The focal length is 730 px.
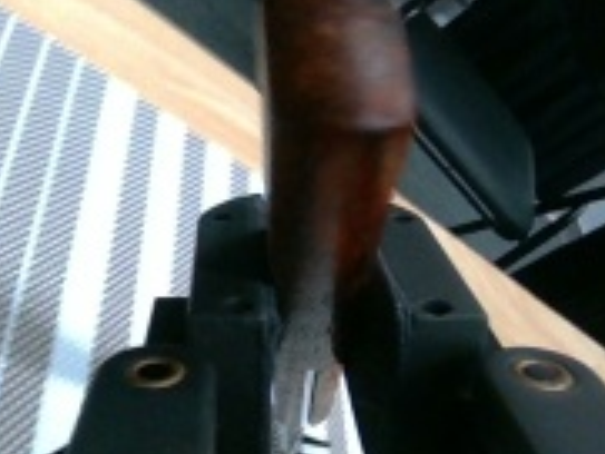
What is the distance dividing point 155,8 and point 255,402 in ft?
4.924

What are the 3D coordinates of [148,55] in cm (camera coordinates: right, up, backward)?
(-6.0, 6.6, -27.6)

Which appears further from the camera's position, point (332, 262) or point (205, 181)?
point (205, 181)

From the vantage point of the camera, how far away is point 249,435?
78 millimetres

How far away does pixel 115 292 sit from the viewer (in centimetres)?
20.2

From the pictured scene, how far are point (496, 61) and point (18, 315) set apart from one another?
2130mm

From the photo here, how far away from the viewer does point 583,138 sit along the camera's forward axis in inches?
91.88

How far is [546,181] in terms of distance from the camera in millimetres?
2457

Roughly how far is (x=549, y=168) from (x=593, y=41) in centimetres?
148.2

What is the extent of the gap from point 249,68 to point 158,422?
1624 mm

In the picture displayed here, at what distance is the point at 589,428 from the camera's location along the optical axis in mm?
65

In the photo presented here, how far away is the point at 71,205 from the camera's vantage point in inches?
8.10

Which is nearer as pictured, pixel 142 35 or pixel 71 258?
pixel 71 258

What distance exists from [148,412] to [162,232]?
0.555ft

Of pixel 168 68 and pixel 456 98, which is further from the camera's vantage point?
pixel 456 98

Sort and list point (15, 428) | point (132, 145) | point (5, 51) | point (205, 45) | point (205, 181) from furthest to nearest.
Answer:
1. point (205, 45)
2. point (205, 181)
3. point (132, 145)
4. point (5, 51)
5. point (15, 428)

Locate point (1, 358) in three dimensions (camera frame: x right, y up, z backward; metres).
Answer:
(-0.071, -0.031, -0.165)

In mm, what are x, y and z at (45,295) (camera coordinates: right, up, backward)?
(-67, -18, -183)

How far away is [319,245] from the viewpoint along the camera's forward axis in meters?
0.075

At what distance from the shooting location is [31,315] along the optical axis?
0.582ft

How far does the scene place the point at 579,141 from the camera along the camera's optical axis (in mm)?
2347

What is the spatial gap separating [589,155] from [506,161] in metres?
1.310

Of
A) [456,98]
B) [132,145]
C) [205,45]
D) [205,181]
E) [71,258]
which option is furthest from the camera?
[205,45]
